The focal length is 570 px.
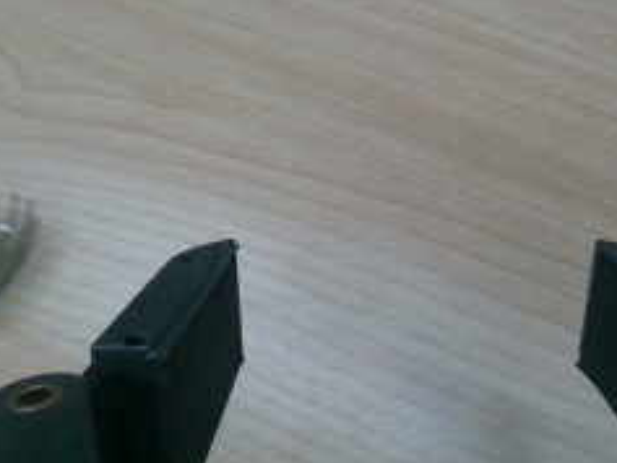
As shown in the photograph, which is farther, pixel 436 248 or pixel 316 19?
pixel 316 19

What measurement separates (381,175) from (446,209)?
0.023m

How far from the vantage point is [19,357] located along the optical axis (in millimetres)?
162

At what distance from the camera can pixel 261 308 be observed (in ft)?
0.524

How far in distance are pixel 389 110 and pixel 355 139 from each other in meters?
0.016

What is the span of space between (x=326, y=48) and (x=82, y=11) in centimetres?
10.2

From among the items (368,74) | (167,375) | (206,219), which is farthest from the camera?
(368,74)

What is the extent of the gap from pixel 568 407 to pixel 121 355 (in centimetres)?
11.2

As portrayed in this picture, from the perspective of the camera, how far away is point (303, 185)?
0.585 ft

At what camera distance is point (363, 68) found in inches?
7.93

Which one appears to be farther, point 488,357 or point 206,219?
point 206,219

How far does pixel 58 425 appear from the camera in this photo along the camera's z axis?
63 mm

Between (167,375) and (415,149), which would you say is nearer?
(167,375)

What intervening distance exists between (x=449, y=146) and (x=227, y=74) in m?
0.084

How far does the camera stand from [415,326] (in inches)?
5.91

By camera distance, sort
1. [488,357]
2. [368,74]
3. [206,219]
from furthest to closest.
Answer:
[368,74] > [206,219] > [488,357]

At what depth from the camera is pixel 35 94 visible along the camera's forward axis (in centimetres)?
21.4

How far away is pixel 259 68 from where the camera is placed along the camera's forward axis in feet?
0.681

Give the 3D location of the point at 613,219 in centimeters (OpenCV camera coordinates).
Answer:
(8.9, -0.3, 15.8)

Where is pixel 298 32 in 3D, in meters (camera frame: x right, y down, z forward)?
(-0.003, -0.075, 0.215)

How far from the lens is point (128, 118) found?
0.203 meters

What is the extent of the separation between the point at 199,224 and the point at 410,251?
0.211ft

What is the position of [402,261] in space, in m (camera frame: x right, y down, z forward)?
(0.027, 0.009, 0.161)
